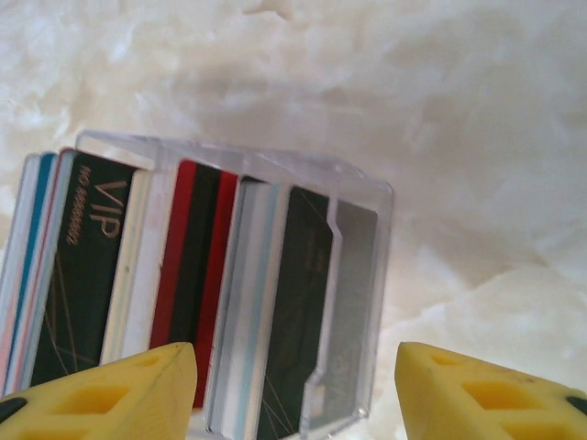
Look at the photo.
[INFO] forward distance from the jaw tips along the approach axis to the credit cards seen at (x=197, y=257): 0.035 m
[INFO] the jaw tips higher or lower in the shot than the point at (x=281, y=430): higher
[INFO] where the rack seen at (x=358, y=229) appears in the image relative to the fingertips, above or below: above
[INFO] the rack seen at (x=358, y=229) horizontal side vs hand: right
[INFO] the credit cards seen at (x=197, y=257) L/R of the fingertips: left
